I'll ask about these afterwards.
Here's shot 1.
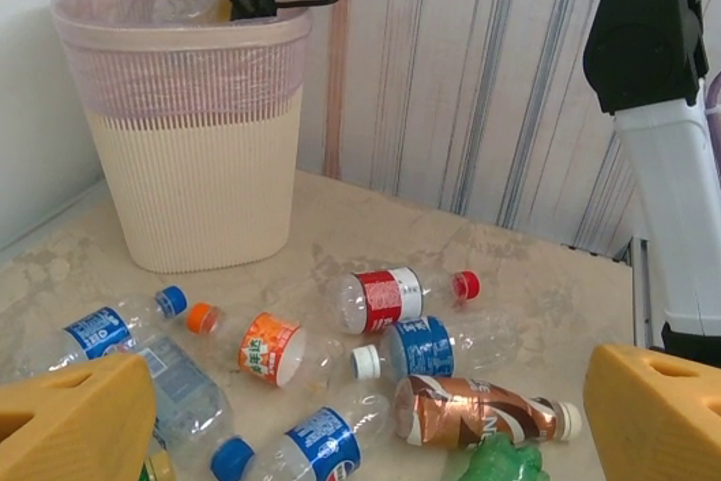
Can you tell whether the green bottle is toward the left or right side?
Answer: right
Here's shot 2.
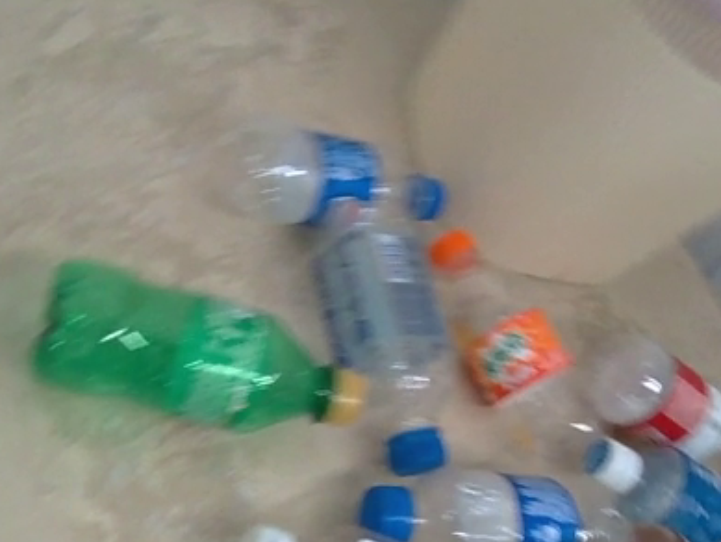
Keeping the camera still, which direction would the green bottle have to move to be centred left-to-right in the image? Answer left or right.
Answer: right
